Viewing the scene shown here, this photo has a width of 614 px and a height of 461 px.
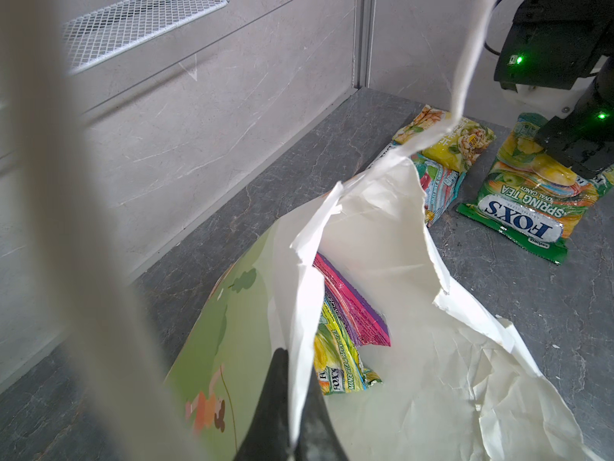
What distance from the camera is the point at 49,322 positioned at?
0.373 m

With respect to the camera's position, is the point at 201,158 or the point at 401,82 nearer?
the point at 201,158

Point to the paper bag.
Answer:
[383,279]

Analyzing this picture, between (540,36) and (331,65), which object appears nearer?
(540,36)

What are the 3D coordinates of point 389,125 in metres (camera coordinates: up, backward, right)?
(0.220, -0.576, 0.183)

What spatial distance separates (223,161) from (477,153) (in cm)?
46.8

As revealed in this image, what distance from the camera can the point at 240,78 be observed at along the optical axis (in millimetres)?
439

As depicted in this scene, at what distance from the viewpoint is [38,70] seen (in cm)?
25.1

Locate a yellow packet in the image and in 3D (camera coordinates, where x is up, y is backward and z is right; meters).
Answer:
(446, 145), at (0.143, -0.466, 0.247)

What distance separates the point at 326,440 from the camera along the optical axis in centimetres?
6.1

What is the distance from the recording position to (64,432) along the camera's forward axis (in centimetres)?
30.9

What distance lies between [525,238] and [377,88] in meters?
0.512

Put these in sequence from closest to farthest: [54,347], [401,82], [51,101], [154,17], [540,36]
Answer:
[540,36], [154,17], [51,101], [54,347], [401,82]

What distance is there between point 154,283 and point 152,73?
29.6 cm

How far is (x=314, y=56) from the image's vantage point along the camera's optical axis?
1.806 ft

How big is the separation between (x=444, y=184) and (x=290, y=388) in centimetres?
45.5

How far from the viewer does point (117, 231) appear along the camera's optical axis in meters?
0.393

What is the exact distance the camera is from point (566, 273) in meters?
0.363

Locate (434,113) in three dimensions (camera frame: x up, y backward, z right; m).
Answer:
(0.217, -0.515, 0.250)
